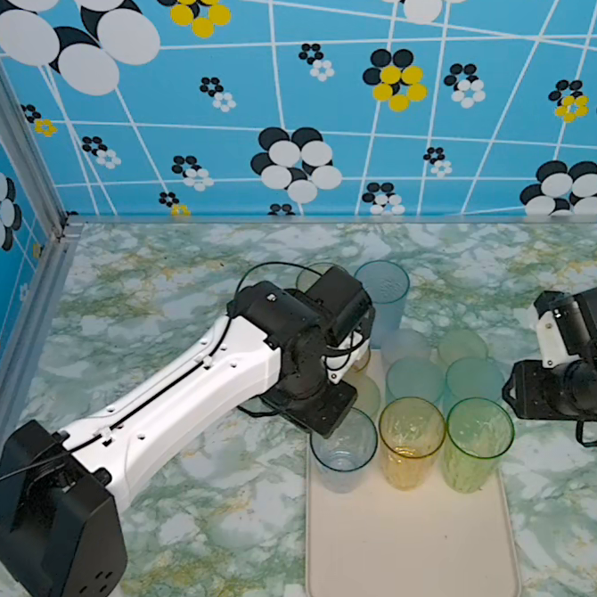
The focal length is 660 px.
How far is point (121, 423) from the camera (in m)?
0.477
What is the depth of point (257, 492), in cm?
90.5
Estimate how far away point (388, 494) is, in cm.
89.9
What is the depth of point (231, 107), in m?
1.091
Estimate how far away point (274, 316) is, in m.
0.575
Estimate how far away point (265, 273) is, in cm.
115.2
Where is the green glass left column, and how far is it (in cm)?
(475, 425), 83.0 cm
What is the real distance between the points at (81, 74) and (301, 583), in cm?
82.1
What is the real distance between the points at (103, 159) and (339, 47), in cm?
47.1
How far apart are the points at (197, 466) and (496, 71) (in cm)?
75.2
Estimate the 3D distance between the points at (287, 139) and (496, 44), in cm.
37.7
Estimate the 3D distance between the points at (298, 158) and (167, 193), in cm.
26.3
